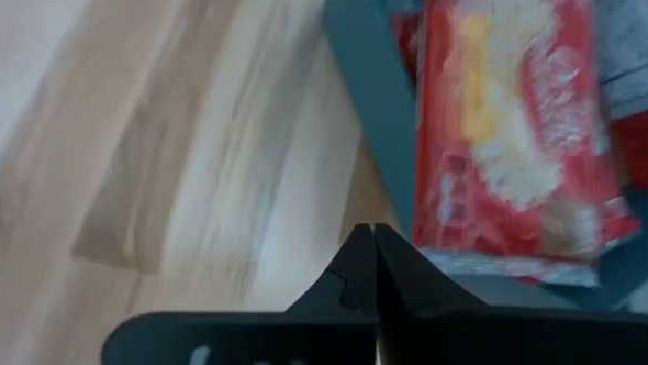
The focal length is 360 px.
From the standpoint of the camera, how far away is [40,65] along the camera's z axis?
181 millimetres

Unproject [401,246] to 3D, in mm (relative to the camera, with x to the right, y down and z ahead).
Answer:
(19, 16, 87)

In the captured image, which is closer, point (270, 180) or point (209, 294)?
point (209, 294)

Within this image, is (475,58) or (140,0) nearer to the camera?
(475,58)

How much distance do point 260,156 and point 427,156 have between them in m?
0.101

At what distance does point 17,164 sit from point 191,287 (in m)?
0.099

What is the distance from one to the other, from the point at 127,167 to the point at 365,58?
13.8 cm

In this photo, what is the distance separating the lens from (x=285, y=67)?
0.230m

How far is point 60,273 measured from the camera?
0.540 ft

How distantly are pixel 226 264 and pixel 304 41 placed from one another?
0.153 metres

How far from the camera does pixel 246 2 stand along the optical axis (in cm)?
23.1

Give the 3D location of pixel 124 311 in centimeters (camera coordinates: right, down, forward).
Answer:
(-9.4, 6.1, 17.0)

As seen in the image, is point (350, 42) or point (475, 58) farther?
point (350, 42)

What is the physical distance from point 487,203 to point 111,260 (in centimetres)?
17.6

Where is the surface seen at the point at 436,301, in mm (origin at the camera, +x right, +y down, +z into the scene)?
(20, 21, 61)

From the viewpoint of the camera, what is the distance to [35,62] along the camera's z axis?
181 mm

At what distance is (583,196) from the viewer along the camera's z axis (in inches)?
6.15

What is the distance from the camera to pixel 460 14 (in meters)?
0.163

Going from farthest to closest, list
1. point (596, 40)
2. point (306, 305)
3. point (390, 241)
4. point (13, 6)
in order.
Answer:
1. point (596, 40)
2. point (13, 6)
3. point (390, 241)
4. point (306, 305)

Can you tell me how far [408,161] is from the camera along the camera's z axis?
184 mm

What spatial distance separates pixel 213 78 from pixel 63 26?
79 millimetres

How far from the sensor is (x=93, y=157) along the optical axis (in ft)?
0.591

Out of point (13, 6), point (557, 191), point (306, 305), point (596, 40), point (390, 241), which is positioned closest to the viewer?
point (306, 305)
